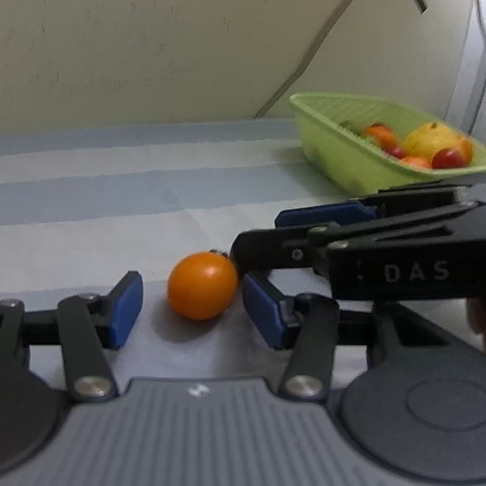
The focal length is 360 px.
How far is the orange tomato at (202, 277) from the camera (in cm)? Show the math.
Physical span ~ 3.0 cm
Edges: (202, 252), (202, 320)
Span in the image = 320 - 252 = 68 px
Distance = focal length * physical span / span in the image = 360 * 3.0 / 68 = 15.9 cm
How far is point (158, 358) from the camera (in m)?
0.141
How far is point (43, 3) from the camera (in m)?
0.289
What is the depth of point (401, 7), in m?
0.409
